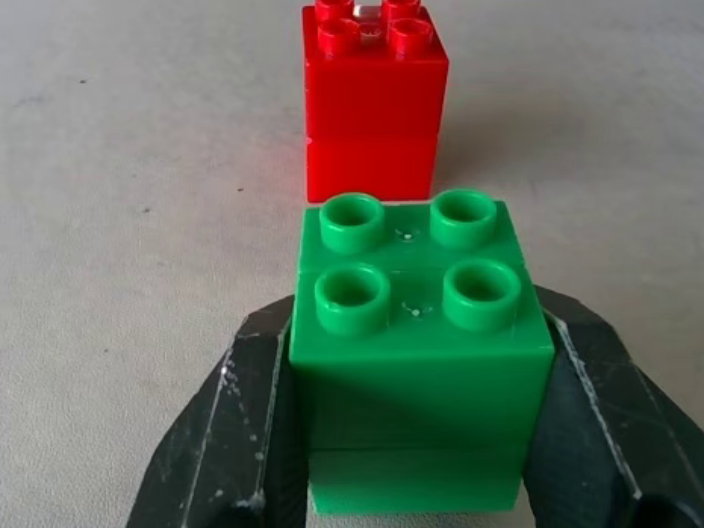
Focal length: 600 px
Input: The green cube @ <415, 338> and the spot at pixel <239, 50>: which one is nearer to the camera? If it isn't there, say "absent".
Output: The green cube @ <415, 338>.
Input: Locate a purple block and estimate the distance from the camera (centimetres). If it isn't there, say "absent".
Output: absent
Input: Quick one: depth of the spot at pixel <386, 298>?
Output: 7.3 centimeters.
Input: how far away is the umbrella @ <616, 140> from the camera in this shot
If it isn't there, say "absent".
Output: absent
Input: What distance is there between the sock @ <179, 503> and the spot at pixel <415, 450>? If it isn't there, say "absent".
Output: absent
